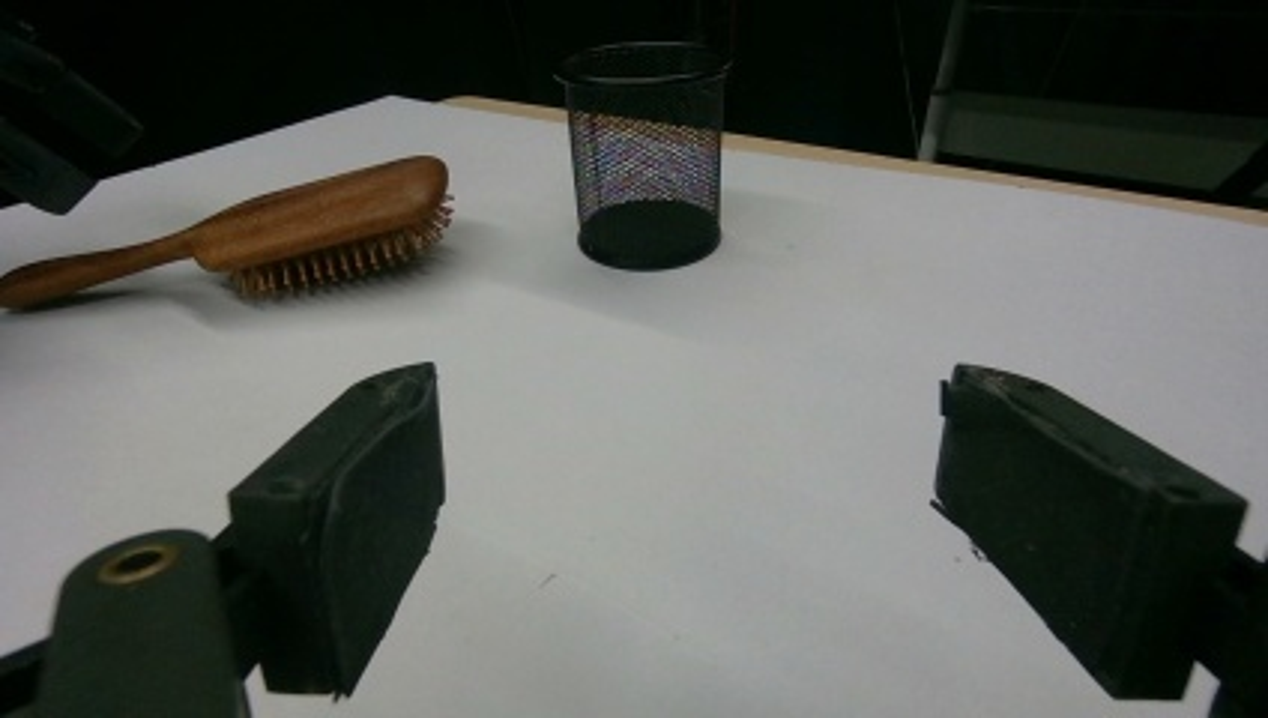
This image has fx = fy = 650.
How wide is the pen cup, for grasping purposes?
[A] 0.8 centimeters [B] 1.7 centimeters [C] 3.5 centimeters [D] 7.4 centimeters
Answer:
[D]
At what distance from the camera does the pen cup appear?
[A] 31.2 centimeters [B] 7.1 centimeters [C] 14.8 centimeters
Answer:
[A]
